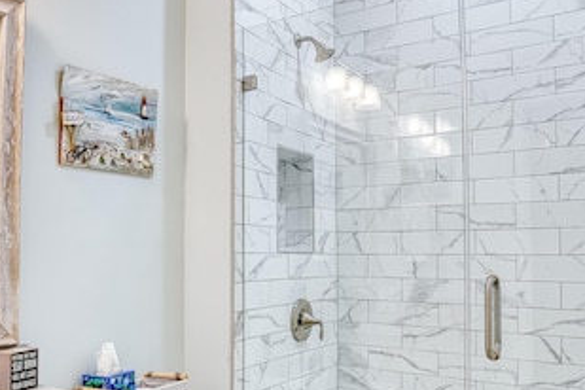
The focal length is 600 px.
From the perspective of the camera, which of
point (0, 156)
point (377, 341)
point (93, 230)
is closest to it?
point (0, 156)

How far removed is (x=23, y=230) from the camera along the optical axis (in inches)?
62.3

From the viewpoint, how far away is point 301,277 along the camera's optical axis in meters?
2.57

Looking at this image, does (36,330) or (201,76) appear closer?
(36,330)

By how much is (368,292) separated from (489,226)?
0.57 m

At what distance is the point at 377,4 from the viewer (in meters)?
3.01

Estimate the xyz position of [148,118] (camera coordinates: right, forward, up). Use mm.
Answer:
(-500, 2061, 262)

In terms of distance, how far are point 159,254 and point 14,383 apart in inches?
30.9

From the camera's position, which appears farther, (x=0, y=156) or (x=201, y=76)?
(x=201, y=76)

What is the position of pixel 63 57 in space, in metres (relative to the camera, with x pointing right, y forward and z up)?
(-0.69, 1.77, 0.41)

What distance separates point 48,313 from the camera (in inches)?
64.4

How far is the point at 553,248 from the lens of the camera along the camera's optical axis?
246 centimetres

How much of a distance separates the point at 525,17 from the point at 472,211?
0.80 meters

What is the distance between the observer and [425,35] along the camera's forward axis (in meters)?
2.88

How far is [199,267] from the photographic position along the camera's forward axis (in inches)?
86.2

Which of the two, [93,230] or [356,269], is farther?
[356,269]

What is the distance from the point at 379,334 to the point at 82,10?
1.78 meters

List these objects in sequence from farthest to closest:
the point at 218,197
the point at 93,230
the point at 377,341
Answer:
the point at 377,341 → the point at 218,197 → the point at 93,230

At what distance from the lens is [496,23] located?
8.83ft

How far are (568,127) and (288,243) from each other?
1150 mm

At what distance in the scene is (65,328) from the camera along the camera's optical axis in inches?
66.3

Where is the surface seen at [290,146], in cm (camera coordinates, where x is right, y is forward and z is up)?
(-2, 257, 19)

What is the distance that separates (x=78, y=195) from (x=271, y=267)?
88 cm
